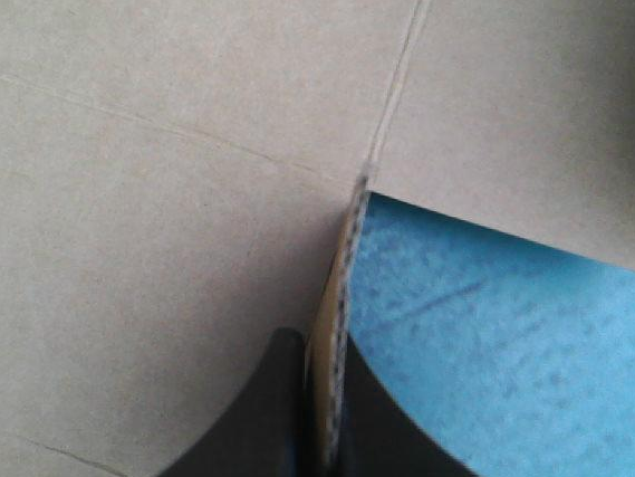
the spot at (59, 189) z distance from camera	178 millimetres
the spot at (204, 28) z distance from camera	185 millimetres
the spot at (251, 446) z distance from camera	76 millimetres
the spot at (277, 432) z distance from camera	79 millimetres
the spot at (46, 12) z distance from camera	183 millimetres
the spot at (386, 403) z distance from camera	88 millimetres
